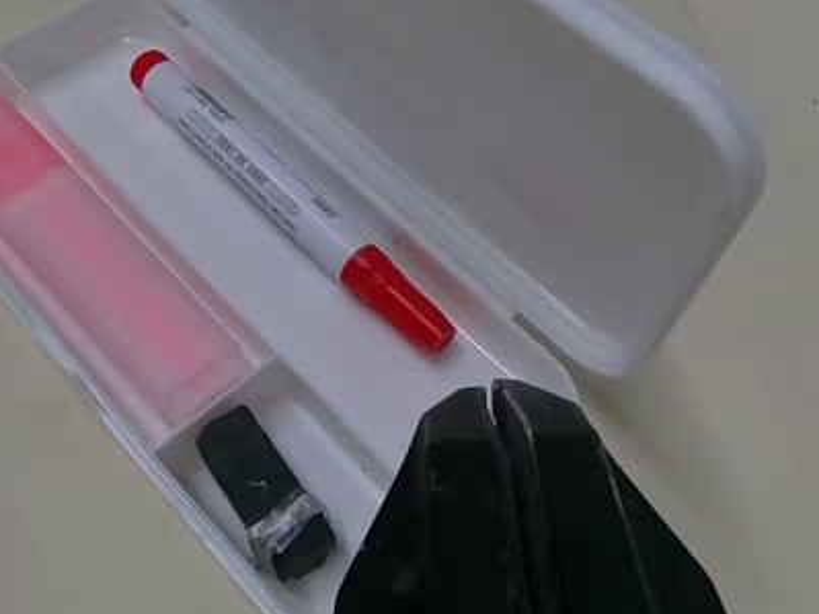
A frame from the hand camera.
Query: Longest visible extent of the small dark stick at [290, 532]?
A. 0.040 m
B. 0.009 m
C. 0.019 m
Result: A
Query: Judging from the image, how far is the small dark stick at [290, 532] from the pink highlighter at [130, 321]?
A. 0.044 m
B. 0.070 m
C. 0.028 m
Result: B
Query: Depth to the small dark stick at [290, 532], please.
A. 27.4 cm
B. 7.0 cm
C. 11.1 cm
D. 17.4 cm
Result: D
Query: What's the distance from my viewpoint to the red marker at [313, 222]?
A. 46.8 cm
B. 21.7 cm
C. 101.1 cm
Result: B
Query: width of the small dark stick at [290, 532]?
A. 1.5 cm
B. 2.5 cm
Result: A
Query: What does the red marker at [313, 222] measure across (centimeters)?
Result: 1.4 cm.
